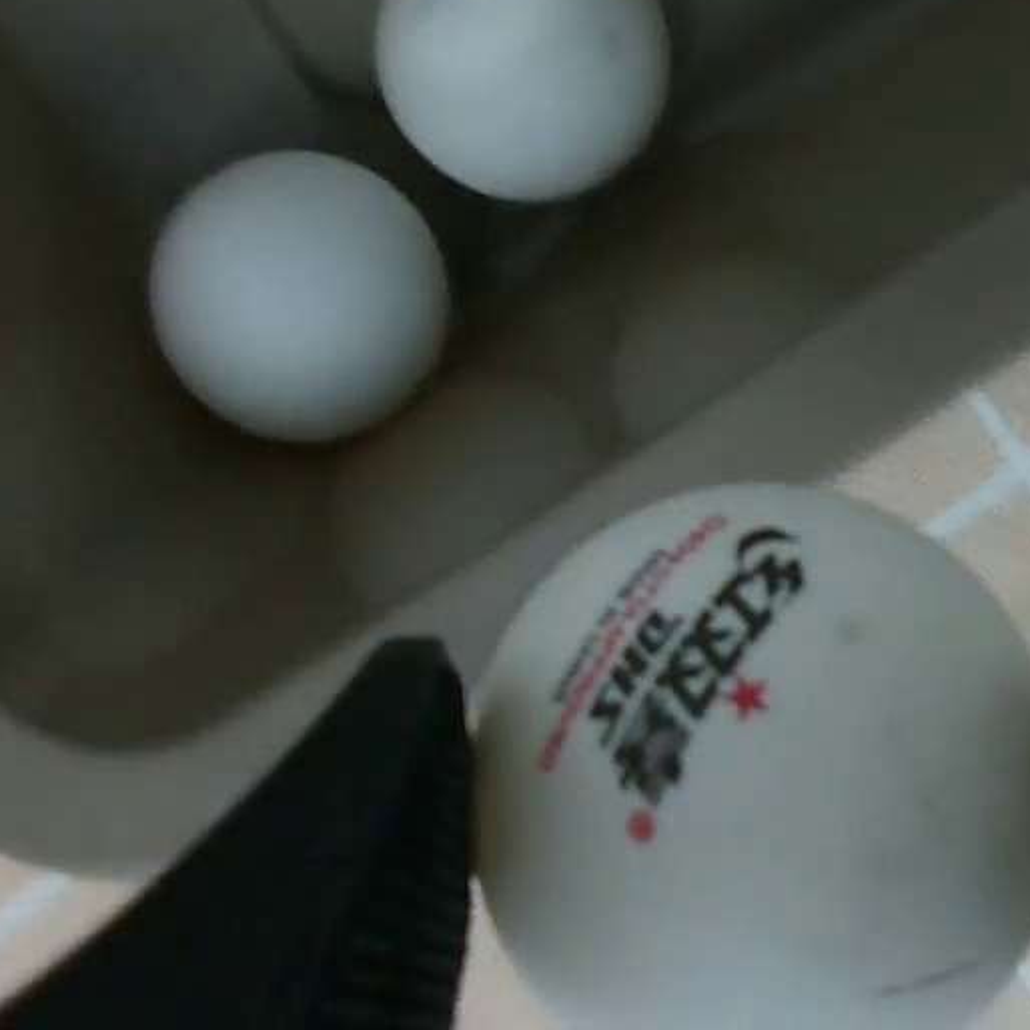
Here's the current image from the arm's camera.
Is the plain ball at column 297, row 291's width under 3 inches?
Answer: yes
Is the plain ball at column 297, row 291 or the small white matte ball at column 764, row 772 the nearer one?
Answer: the small white matte ball
For the log: distance between the plain ball at column 297, row 291 and the small white matte ball at column 764, row 772? Roughly is fine.
Answer: approximately 6 inches
